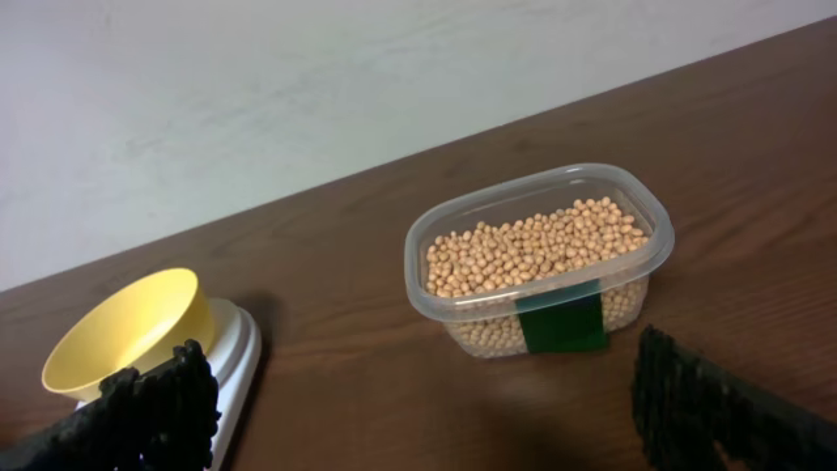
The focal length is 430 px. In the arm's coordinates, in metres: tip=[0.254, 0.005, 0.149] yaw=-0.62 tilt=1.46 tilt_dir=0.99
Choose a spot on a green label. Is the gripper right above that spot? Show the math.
Green label: pixel (563, 326)
Where the gripper would land: below the image
Error right in the image ~ 0.050 m
Error up in the image ~ 0.123 m
Image right, in the arm's axes = (cos(yaw), sin(yaw)) = (cos(-0.62), sin(-0.62)) = (0.814, -0.581)
Image up, in the arm's axes = (-sin(yaw), cos(yaw)) = (0.581, 0.814)
Move = error right * image right + error up * image up = 0.050 * (0.814, -0.581) + 0.123 * (0.581, 0.814) = (0.112, 0.071) m
Target = tip + move = (0.254, 0.005) + (0.112, 0.071) = (0.366, 0.076) m
Length of the move = sqrt(0.112**2 + 0.071**2) = 0.133 m
Lined up (within 0.02 m)? 0.133 >= 0.02, so no
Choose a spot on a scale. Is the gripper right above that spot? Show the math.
Scale: pixel (233, 353)
Where the gripper would land: below the image
Error right in the image ~ -0.194 m
Error up in the image ~ 0.171 m
Image right, in the arm's axes = (cos(yaw), sin(yaw)) = (cos(-0.62), sin(-0.62)) = (0.814, -0.581)
Image up, in the arm's axes = (-sin(yaw), cos(yaw)) = (0.581, 0.814)
Move = error right * image right + error up * image up = -0.194 * (0.814, -0.581) + 0.171 * (0.581, 0.814) = (-0.059, 0.252) m
Target = tip + move = (0.254, 0.005) + (-0.059, 0.252) = (0.195, 0.257) m
Length of the move = sqrt((-0.059)**2 + 0.252**2) = 0.259 m
Lined up (within 0.02 m)? 0.259 >= 0.02, so no
